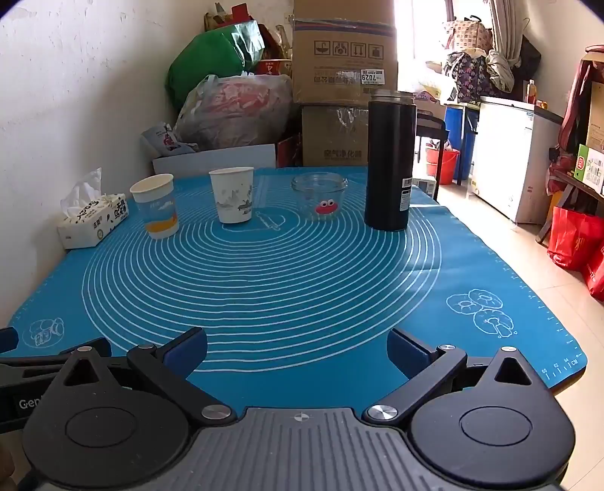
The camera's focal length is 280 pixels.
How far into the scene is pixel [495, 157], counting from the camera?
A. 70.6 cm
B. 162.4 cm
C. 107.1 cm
B
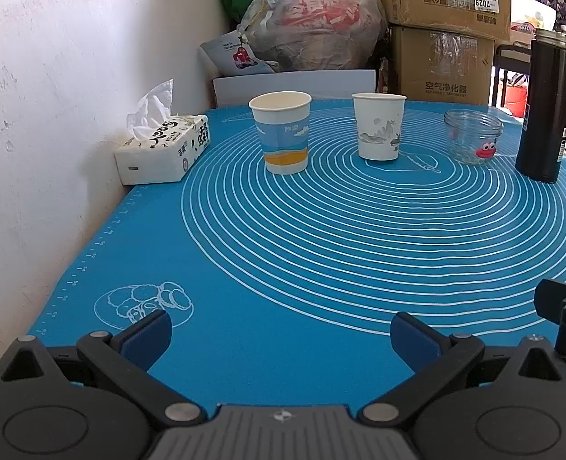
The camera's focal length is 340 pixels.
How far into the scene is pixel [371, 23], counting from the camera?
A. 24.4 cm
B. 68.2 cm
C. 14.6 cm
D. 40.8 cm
B
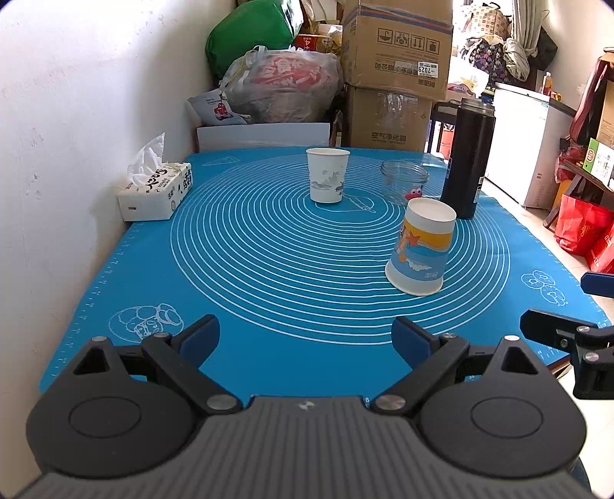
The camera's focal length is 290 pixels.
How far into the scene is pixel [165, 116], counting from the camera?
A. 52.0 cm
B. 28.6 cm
A
